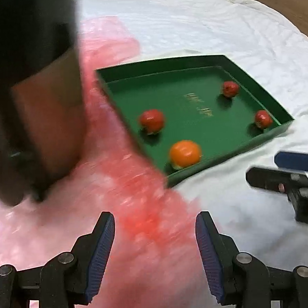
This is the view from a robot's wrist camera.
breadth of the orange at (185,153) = 0.038 metres.
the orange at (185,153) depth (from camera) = 0.238 metres.
